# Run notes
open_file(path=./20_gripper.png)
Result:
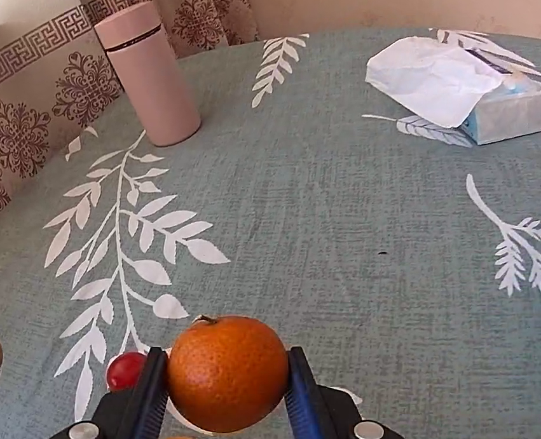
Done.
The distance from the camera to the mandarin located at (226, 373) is 0.10 m.
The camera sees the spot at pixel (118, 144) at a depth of 0.45 m.
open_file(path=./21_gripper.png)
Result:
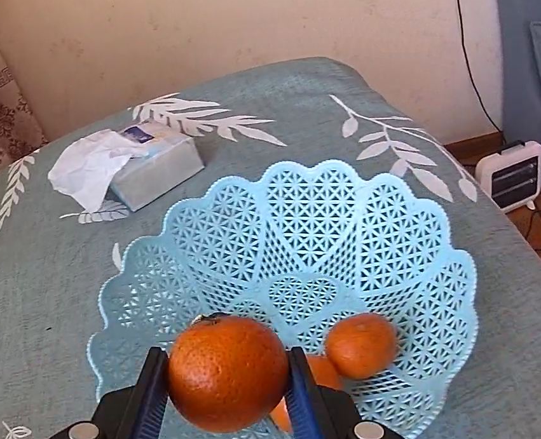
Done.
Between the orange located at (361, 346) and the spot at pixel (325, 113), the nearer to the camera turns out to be the orange located at (361, 346).
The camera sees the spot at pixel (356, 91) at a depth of 0.47 m.
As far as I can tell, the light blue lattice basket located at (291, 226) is 0.28 m from the camera.
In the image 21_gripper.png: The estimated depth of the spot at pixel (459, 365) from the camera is 0.15 m.
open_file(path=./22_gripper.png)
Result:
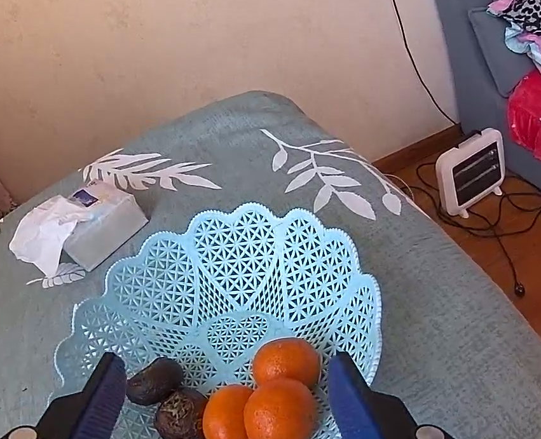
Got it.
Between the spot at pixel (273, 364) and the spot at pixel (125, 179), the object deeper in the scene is the spot at pixel (125, 179).
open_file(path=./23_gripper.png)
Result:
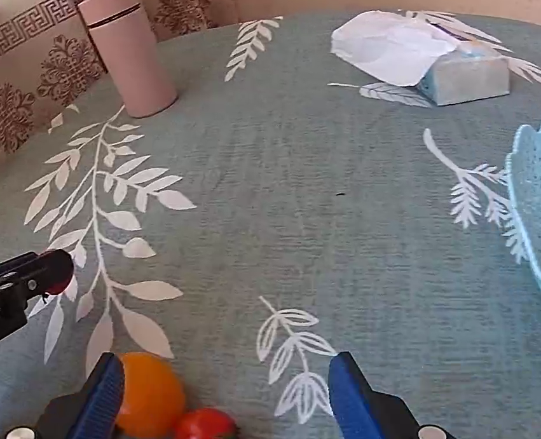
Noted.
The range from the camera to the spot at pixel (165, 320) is 0.21 m.
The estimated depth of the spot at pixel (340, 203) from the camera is 0.26 m.
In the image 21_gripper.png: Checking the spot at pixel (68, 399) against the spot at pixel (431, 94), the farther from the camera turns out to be the spot at pixel (431, 94).
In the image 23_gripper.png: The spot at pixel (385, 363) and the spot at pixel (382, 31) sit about 0.30 m from each other.
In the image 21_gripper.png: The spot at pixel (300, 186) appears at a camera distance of 0.28 m.
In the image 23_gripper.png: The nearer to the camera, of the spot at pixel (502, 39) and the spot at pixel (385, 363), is the spot at pixel (385, 363).
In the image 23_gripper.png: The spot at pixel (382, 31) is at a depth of 0.33 m.
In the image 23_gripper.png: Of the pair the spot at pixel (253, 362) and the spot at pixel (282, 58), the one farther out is the spot at pixel (282, 58).
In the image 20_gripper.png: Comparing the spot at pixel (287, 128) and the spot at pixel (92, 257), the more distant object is the spot at pixel (287, 128).
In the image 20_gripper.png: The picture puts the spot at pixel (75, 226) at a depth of 0.34 m.
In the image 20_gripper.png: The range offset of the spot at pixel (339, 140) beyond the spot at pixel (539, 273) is 0.14 m.
